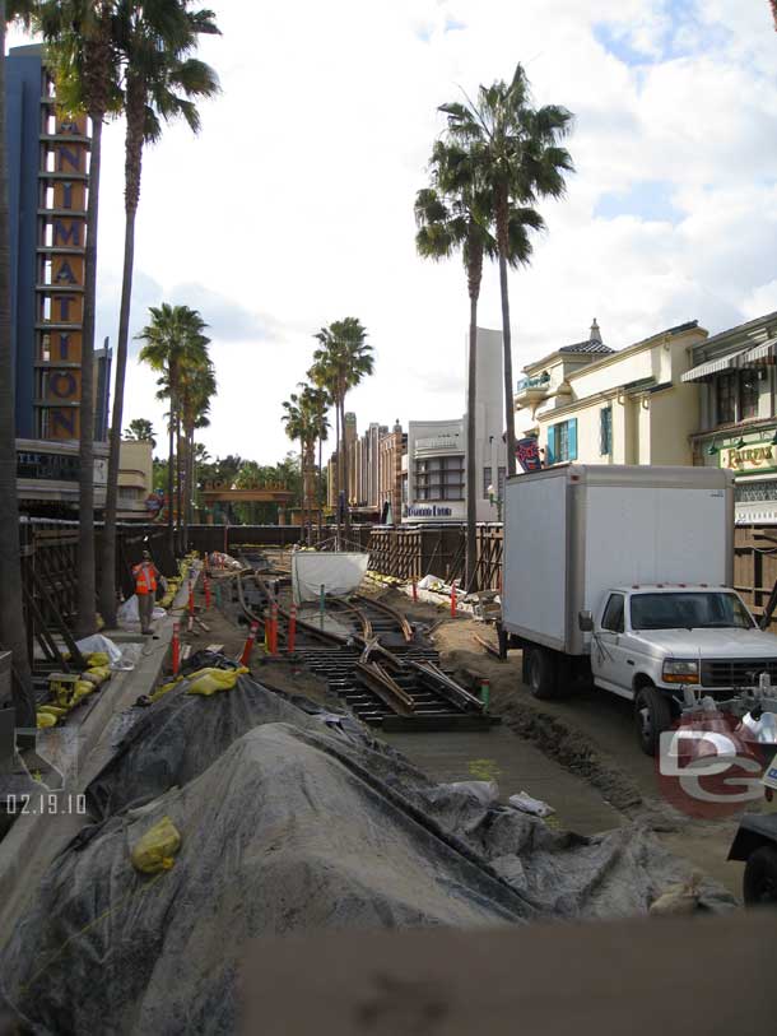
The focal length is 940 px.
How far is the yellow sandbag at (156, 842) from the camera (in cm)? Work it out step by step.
Opposite edges: (156, 821), (156, 874)
Physical size ≈ 27.6 cm
Size in the image = 874 − 821 = 53 px
Distance from the camera = focal length × physical size ÷ size in the image = 940 × 27.6 ÷ 53 = 489.5 cm
